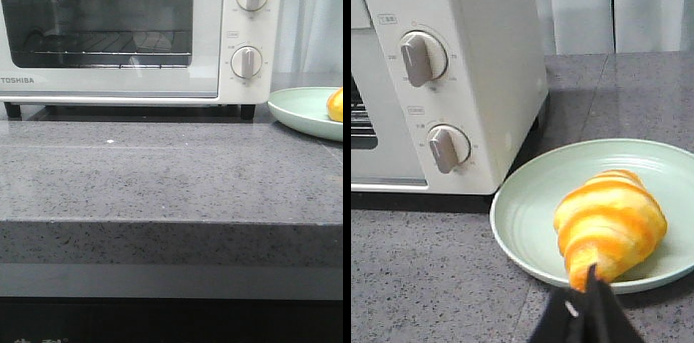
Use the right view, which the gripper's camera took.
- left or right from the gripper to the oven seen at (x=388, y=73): left
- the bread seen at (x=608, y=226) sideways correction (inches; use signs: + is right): +0.8
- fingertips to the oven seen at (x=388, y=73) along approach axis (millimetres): 279
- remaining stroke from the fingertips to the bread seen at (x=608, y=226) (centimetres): 20.0
